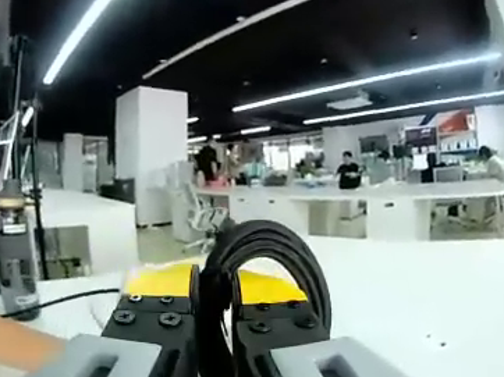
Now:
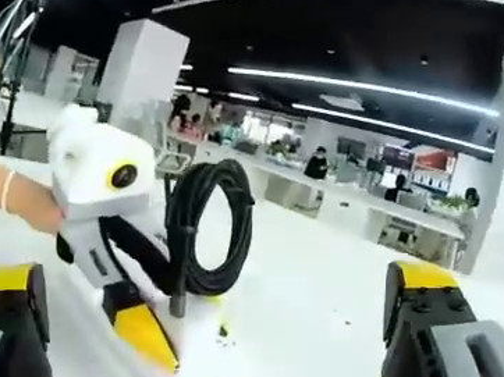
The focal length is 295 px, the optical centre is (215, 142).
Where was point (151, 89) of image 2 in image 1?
[166, 152]
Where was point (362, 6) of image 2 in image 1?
[338, 6]
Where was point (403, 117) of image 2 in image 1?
[412, 95]
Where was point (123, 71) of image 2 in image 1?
[133, 142]
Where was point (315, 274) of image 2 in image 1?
[393, 303]
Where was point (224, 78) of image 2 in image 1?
[232, 119]
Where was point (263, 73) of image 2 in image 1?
[267, 101]
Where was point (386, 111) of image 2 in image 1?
[393, 96]
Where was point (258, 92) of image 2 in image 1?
[267, 121]
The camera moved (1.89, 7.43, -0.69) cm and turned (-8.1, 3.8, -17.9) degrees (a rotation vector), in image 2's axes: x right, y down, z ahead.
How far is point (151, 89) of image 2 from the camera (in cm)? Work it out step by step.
Same point in image 1: (166, 152)
Lens distortion: small
With the camera's turn undone = (166, 152) rotated by (8.1, -3.8, 17.9) degrees = (151, 92)
Parallax in y = 92 - 89 = 3 px, too small to triangulate
Estimated depth ≈ 482.2 cm
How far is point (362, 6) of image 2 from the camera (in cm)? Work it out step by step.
Same point in image 1: (338, 6)
Lens distortion: too large to triangulate
Estimated depth ≈ 269.5 cm
